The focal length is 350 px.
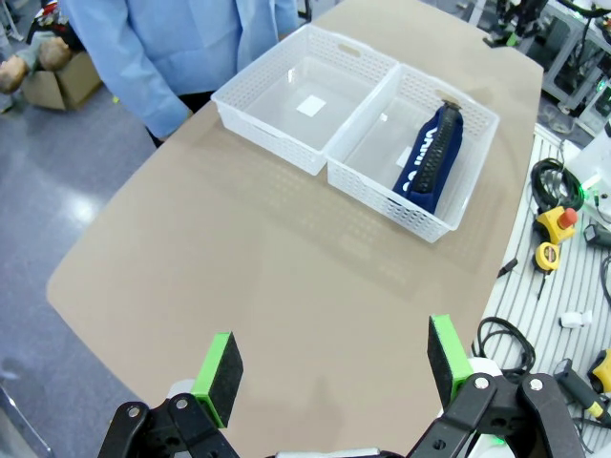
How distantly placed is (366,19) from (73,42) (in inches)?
72.39

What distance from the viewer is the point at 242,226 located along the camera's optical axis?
1.667 feet

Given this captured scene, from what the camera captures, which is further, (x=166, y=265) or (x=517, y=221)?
(x=517, y=221)

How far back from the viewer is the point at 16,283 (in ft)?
4.319

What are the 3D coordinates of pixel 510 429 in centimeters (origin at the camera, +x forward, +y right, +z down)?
(8.1, 6.2, 6.0)

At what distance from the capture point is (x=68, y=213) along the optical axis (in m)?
1.497

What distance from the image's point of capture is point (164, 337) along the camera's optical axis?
0.431m

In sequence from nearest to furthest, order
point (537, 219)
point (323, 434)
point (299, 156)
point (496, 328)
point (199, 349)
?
point (323, 434) → point (199, 349) → point (299, 156) → point (496, 328) → point (537, 219)

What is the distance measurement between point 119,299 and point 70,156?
1.727 m

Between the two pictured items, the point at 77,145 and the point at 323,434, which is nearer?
the point at 323,434

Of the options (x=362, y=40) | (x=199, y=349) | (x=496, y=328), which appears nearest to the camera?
(x=199, y=349)

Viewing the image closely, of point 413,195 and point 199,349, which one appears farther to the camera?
point 413,195

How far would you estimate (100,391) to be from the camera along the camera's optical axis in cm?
116.8

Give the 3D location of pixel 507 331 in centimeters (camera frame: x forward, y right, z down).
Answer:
(59.0, 39.4, 19.2)

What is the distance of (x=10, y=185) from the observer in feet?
5.101

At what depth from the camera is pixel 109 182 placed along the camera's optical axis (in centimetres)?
158.0

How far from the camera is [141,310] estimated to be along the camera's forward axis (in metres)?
0.444

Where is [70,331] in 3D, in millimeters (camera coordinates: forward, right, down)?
(1258, -1070, 435)

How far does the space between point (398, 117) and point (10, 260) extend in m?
1.961

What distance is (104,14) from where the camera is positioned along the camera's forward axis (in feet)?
1.334

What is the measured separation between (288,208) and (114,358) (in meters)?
0.342

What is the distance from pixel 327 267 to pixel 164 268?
0.237 m

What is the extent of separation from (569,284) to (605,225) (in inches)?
9.95
